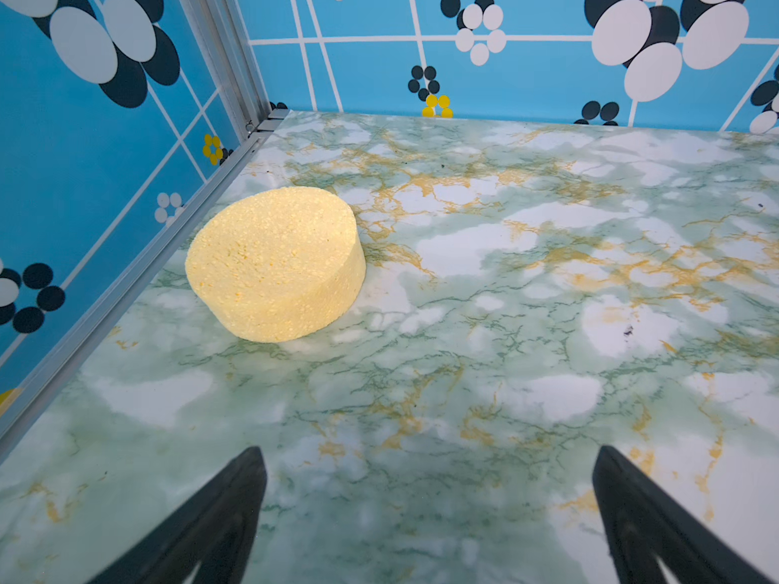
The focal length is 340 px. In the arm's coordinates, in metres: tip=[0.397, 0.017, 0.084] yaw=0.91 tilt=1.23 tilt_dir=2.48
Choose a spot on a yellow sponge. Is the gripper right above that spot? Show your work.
Yellow sponge: at (276, 262)
Spot straight below the gripper: (425, 520)
Offset right in the image: about -0.087 m
Offset up in the image: about 0.114 m
Image right, in the arm's axes = (cos(yaw), sin(yaw)) = (cos(0.91), sin(0.91)) = (0.614, 0.790)
Image up, in the arm's axes = (-sin(yaw), cos(yaw)) = (-0.790, 0.614)
Move = offset right * image right + offset up * image up = -0.087 * (0.614, 0.790) + 0.114 * (-0.790, 0.614) = (-0.143, 0.001) m
New position = tip + move = (0.397, 0.017) + (-0.143, 0.001) = (0.254, 0.018) m
Distance to move = sqrt((-0.143)^2 + 0.001^2) = 0.143 m
Lined up (within 0.02 m)? 0.143 >= 0.02, so no
